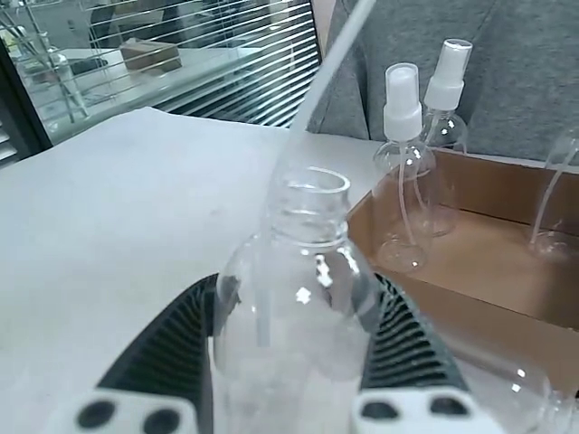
<question>Of point (461, 284) and point (50, 66), which one is farther from the camera? Reply in plain English.</question>
<answer>It would be point (50, 66).</answer>
<question>Give the depth of point (81, 147) relative to the camera. Reply in plain English.</question>
<answer>Roughly 615 mm from the viewpoint.</answer>
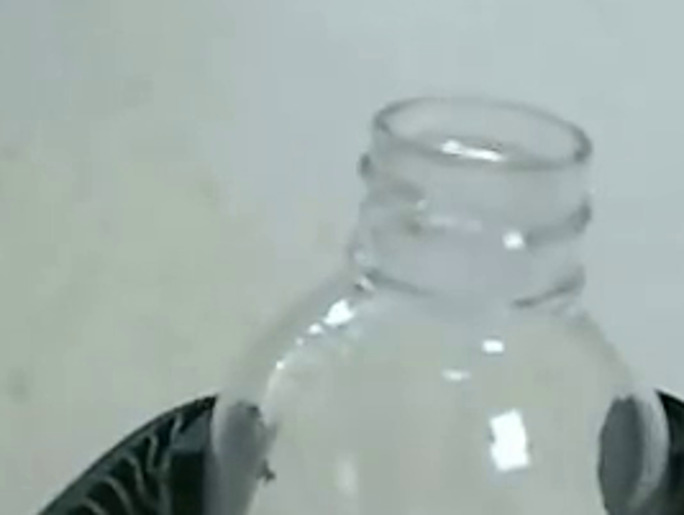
<question>Give the depth of point (247, 147) relative to the camera. Reply in plain English.</question>
<answer>Roughly 296 mm from the viewpoint.</answer>
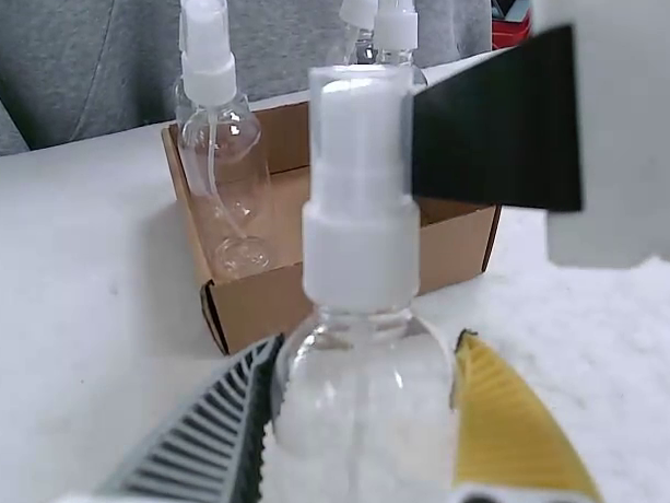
<question>Give the depth of point (372, 161) relative to the camera. Reply in plain English.</question>
<answer>Roughly 91 mm from the viewpoint.</answer>
